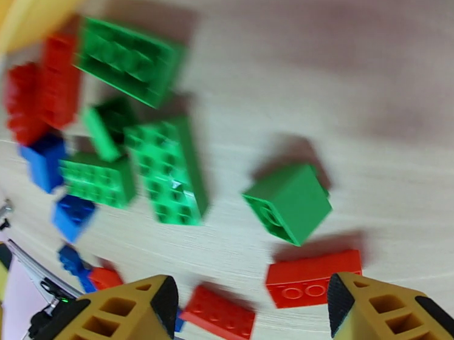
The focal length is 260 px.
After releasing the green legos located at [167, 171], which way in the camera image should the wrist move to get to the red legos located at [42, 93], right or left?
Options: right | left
left

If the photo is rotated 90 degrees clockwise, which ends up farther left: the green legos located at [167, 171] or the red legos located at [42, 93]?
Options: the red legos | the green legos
the green legos

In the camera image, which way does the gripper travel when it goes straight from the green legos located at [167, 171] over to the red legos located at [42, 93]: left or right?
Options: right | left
left

